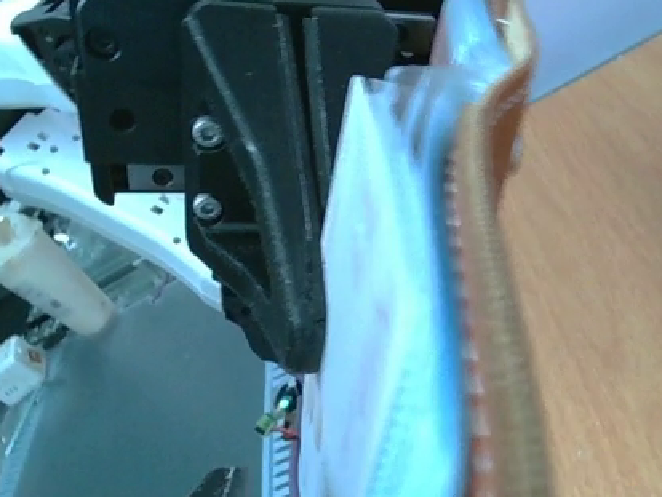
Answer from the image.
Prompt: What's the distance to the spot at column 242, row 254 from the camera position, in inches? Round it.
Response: That's 6 in.

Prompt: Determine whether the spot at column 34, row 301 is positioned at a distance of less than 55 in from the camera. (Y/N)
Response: Y

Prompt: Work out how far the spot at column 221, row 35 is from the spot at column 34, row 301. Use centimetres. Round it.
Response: approx 70 cm

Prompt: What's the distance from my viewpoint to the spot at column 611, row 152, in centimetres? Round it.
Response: The camera is 53 cm from the spot at column 611, row 152.

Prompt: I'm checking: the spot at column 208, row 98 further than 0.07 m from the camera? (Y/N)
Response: Y

